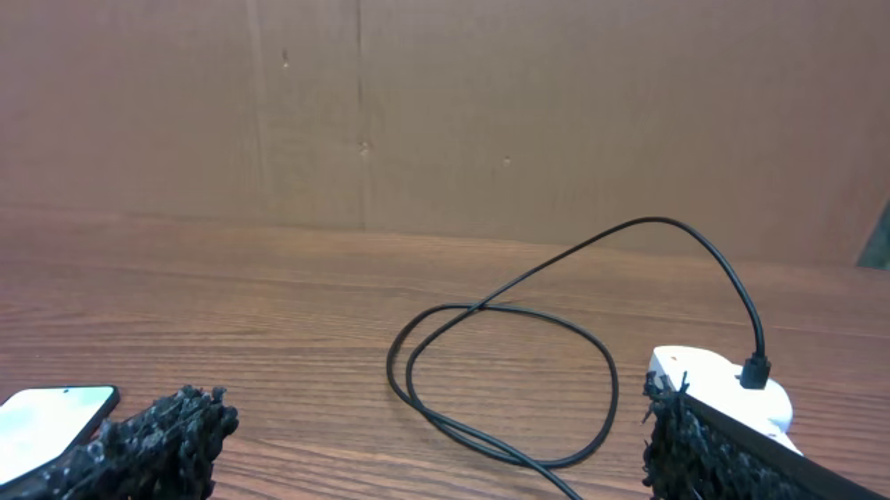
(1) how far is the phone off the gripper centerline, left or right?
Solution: 27.8 centimetres left, approximately.
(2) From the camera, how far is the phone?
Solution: The camera is 31.7 centimetres from the phone.
